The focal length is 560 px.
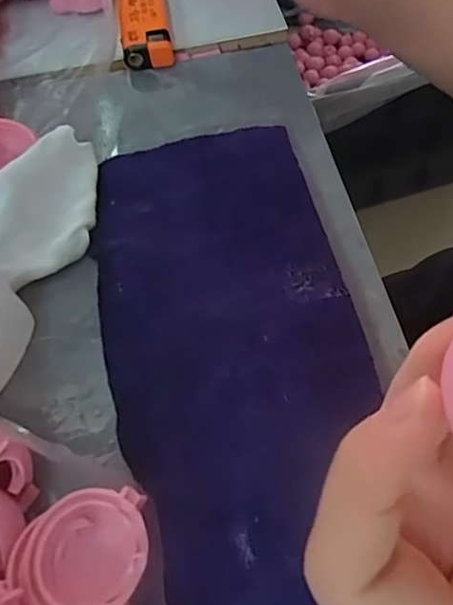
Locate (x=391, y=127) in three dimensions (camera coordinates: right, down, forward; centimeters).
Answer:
(30.5, -32.4, 97.4)

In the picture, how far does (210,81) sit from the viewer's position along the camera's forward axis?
0.265 m

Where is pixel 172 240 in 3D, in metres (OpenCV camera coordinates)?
(-0.020, -0.025, 0.215)

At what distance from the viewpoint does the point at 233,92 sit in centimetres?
25.9

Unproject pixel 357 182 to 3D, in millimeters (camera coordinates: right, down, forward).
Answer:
(255, -235, 1046)

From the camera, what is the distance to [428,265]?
1.381ft

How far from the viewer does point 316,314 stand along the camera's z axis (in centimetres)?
19.4

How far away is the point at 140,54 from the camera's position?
0.257 m

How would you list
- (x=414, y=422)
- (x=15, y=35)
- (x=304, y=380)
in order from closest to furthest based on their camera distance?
(x=414, y=422) → (x=304, y=380) → (x=15, y=35)

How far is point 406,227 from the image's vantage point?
1.136 meters

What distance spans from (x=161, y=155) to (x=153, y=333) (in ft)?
0.260

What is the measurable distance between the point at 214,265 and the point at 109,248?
0.039m

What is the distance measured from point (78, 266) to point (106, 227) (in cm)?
1.8

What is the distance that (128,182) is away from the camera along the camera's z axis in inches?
9.05

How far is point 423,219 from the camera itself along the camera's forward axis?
3.710 feet

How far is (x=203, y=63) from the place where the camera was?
0.270 m

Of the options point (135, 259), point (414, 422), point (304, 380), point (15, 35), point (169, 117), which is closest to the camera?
point (414, 422)

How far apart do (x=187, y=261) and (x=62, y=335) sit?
0.050m

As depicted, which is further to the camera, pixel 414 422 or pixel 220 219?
pixel 220 219

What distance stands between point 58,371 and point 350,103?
0.737m

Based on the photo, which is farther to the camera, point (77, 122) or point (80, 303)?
point (77, 122)

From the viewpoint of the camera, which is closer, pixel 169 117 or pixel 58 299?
pixel 58 299

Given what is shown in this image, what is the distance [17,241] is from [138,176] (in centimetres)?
5.2
